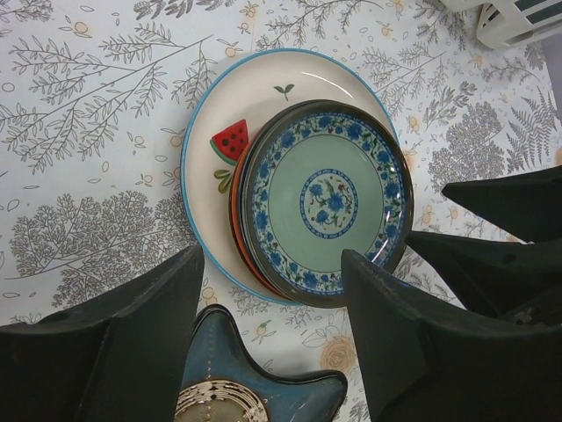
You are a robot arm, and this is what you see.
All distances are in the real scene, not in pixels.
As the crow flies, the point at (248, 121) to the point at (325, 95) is eight centimetres.
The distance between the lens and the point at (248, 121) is twenty-seven centimetres.
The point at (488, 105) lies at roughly forty-three centimetres from the camera.
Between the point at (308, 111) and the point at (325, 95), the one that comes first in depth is the point at (308, 111).
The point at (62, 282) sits twenty-three centimetres from the camera.
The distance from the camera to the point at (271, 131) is twenty-three centimetres.
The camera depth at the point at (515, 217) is twenty-five centimetres.
